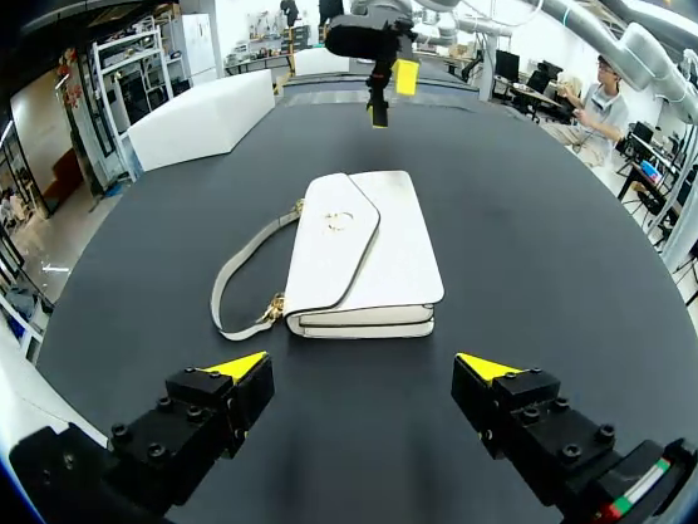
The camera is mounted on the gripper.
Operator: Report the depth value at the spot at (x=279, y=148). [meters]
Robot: 0.545
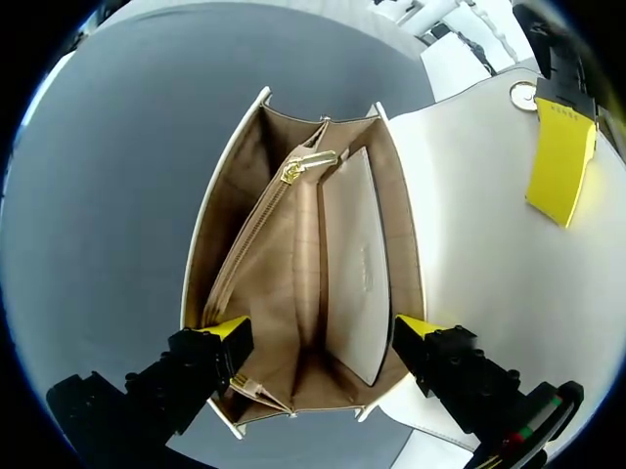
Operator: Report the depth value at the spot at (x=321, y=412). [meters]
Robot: 0.200
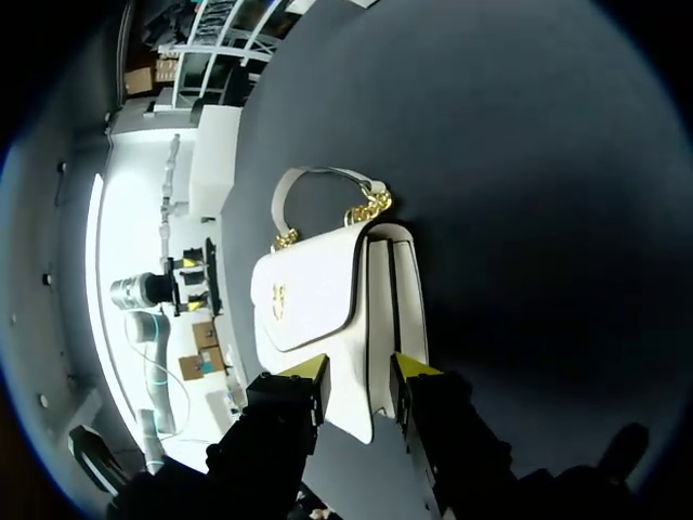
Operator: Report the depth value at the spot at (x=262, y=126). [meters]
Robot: 0.379
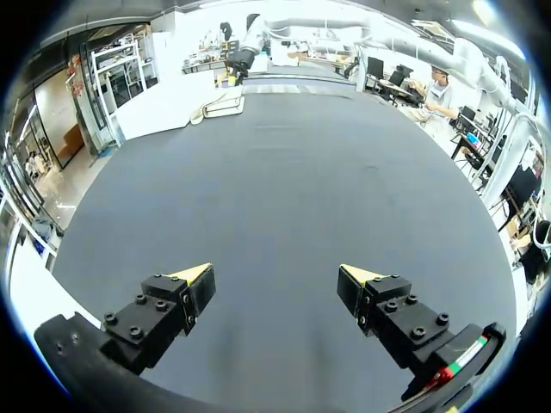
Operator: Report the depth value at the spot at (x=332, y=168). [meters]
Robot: 0.378
